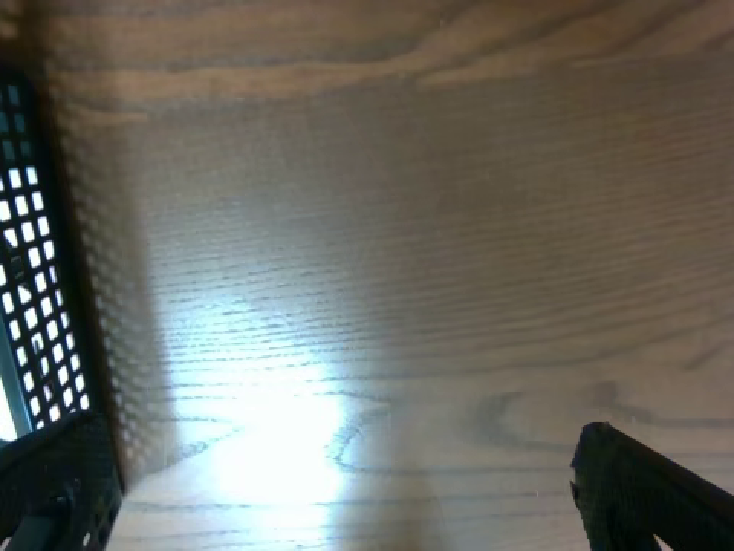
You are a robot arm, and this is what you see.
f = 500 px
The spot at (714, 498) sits 6.8cm from the camera.
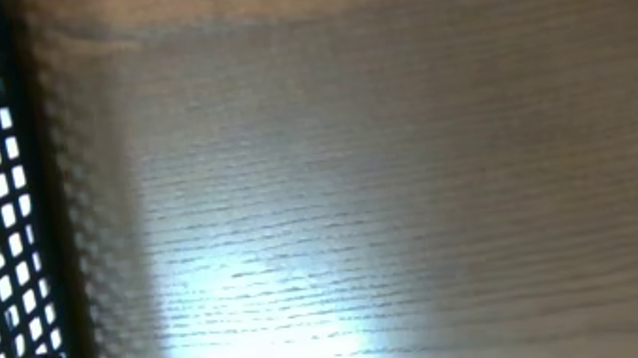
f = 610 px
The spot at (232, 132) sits 27.4cm from the camera.
